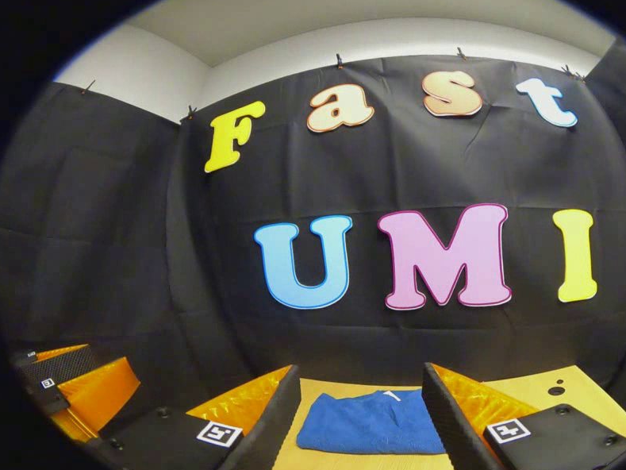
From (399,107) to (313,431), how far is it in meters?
1.248

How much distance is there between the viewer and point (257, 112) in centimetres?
103.4

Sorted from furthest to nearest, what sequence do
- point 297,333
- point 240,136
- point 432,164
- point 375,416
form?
point 240,136 > point 297,333 > point 432,164 > point 375,416

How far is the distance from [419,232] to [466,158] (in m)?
0.326

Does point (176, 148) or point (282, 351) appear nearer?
point (282, 351)

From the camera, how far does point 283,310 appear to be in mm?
873

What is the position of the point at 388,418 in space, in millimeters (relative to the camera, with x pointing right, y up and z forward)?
(181, -559, 493)

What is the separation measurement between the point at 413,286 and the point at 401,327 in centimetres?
15.5

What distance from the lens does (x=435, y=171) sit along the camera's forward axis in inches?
27.98

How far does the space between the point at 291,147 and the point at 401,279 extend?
670mm

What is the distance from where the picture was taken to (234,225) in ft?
3.257

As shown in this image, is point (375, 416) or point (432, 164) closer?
point (375, 416)

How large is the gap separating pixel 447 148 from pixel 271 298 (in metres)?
0.850

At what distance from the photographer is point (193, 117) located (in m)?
1.167

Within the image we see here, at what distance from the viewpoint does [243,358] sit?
3.136 ft

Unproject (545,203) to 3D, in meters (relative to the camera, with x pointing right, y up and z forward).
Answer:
(0.711, 0.140, 0.543)

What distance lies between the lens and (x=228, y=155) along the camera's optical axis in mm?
1034

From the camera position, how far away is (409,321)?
2.260ft

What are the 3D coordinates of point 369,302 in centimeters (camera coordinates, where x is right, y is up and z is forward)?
(17.2, -23.9, 75.1)

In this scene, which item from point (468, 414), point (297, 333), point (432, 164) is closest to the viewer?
point (468, 414)

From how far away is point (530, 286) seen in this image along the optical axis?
531 mm

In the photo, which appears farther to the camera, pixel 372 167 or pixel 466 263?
pixel 372 167

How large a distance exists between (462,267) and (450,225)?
146 millimetres
